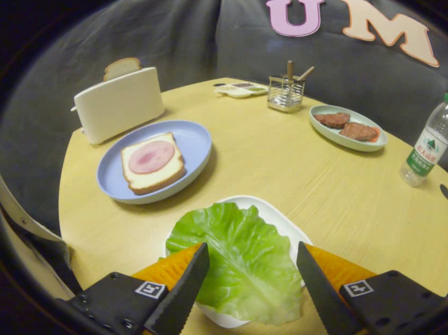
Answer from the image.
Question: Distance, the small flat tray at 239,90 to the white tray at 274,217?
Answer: 521 millimeters

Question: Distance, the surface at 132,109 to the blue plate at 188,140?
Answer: 198 millimeters

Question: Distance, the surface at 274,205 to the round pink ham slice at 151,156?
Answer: 210 millimeters

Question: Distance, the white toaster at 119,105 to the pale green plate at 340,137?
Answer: 484 millimeters

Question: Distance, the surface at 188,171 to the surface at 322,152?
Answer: 246 millimeters

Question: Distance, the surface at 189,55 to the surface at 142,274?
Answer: 1024 millimeters

